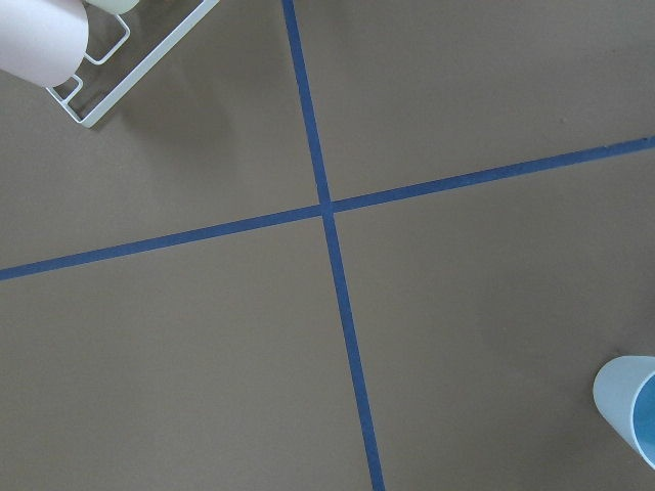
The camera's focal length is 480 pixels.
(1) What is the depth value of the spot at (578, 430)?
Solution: About 0.378 metres from the camera.
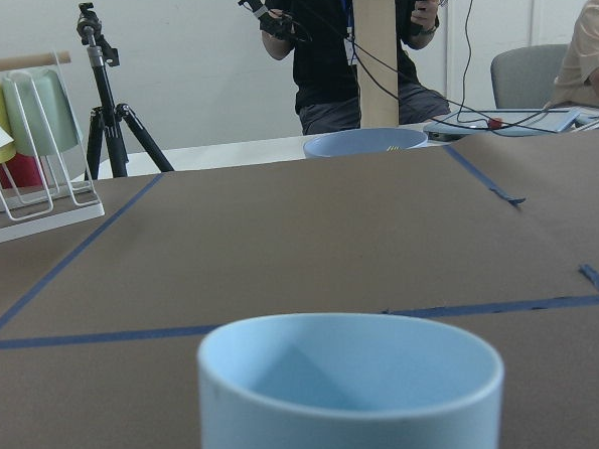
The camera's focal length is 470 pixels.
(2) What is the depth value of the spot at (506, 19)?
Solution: About 2.307 metres from the camera.
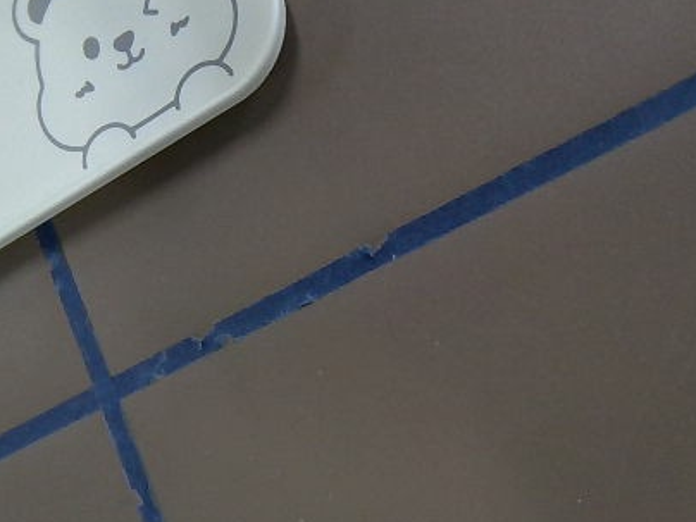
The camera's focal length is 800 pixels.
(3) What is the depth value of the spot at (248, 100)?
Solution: About 0.314 metres from the camera.
